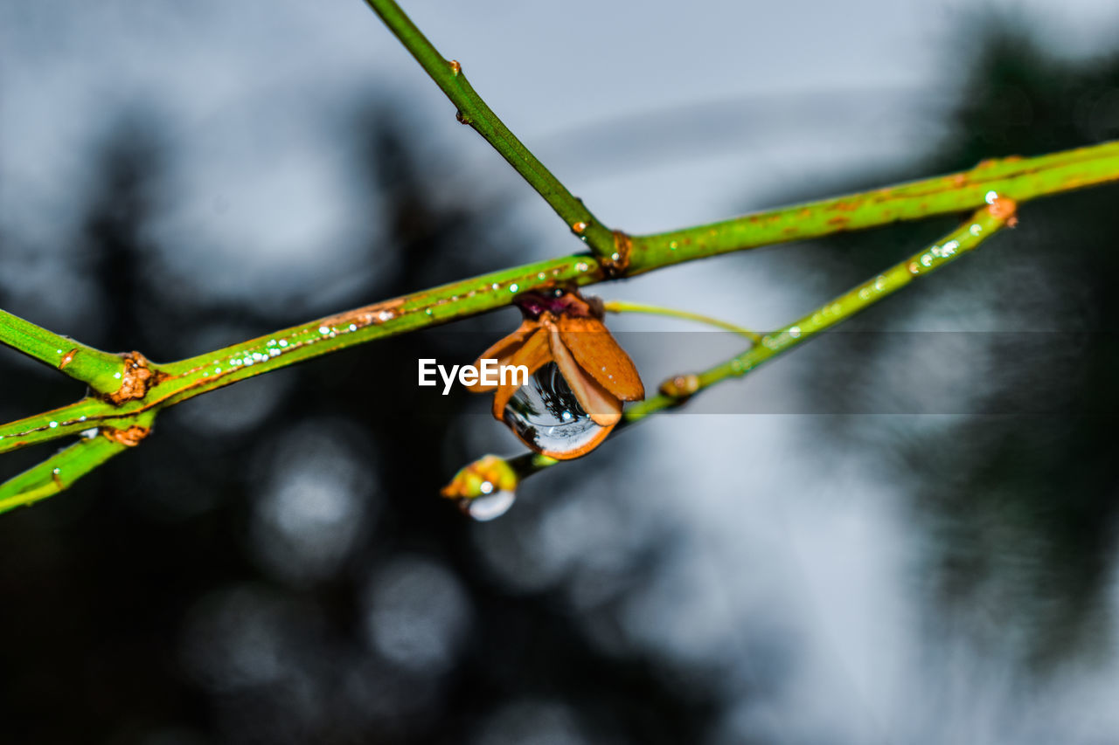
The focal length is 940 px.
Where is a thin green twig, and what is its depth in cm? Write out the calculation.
Position in the image: (680, 315)
Edge pixels: (602, 303), (761, 334)
Apparent size = √((761 − 602)² + (334 − 303)²) = 162 px
True size ≈ 1.2 cm
Depth = focal length × true size / apparent size = 940 × 1.2 / 162 = 7.0 cm
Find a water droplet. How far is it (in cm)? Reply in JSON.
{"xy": [551, 414], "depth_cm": 6.6}
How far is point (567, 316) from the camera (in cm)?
6.0
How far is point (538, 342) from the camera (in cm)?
6.1
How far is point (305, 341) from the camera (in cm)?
5.5
